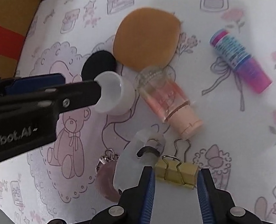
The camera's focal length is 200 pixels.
From the lens, pixel (255, 161) is about 124 mm away.
Of pixel (82, 140) and the gold binder clip at (178, 172), the more remote from the camera is pixel (82, 140).
From the viewpoint of this photo, pixel (137, 120) is 171 mm away.
In the real scene, pixel (126, 55) and pixel (38, 31) are separated by 195 mm, point to point.
The image puts pixel (254, 80) at a depth of 121 mm.
The z-distance from the camera to pixel (117, 3) is 202 mm.
Measured from the camera, pixel (126, 55) is 171 mm away.
The direct distance between pixel (254, 80) and the gold binder clip at (178, 172) works out to 87 mm.
